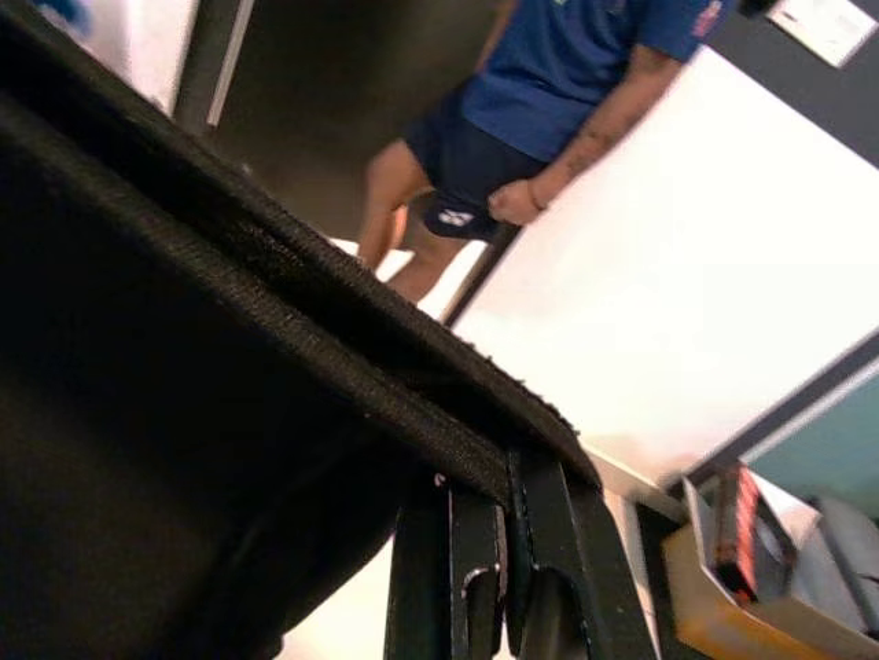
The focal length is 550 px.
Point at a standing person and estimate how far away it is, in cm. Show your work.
Position in the image: (550, 81)
Edges: (478, 69), (588, 168)
Size in pixels = sqrt((588 - 478)^2 + (168 - 69)^2) = 148 px
True size ≈ 26.1 cm
Distance = focal length * true size / size in pixels = 550 * 26.1 / 148 = 97.0 cm
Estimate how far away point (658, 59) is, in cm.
85.2
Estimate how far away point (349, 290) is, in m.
0.075
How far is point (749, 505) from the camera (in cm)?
123.6
